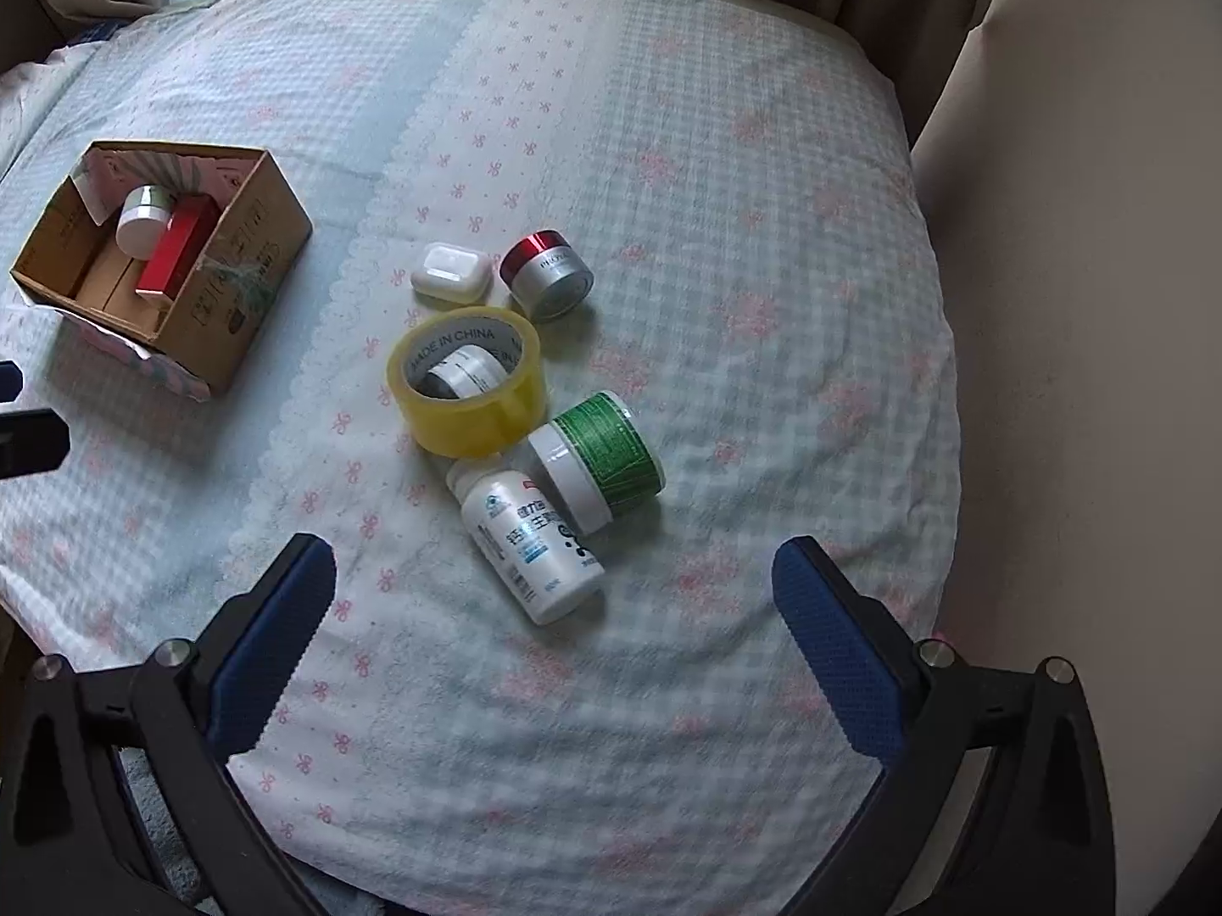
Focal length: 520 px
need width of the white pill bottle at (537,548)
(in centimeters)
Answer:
~4.6 cm
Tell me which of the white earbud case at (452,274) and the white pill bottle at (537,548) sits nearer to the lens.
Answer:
the white pill bottle
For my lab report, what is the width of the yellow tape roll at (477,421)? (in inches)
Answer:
~3.4 in
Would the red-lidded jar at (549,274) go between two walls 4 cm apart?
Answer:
no
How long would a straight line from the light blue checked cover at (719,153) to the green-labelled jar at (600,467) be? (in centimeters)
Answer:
~32.1 cm
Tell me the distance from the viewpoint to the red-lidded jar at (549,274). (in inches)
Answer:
~12.9 in
